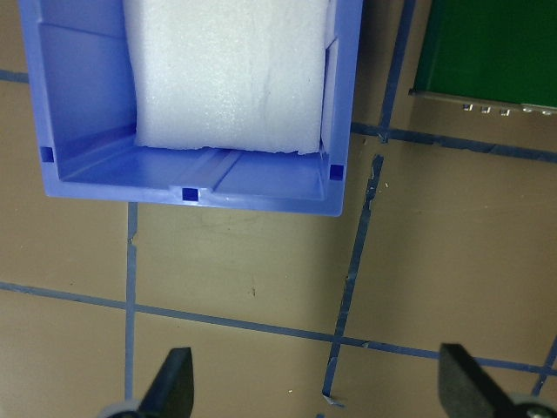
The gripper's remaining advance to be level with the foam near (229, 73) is 0.20 meters.
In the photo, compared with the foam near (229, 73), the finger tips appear lower.
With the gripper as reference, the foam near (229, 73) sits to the left.
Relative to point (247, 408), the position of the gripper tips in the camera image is higher.
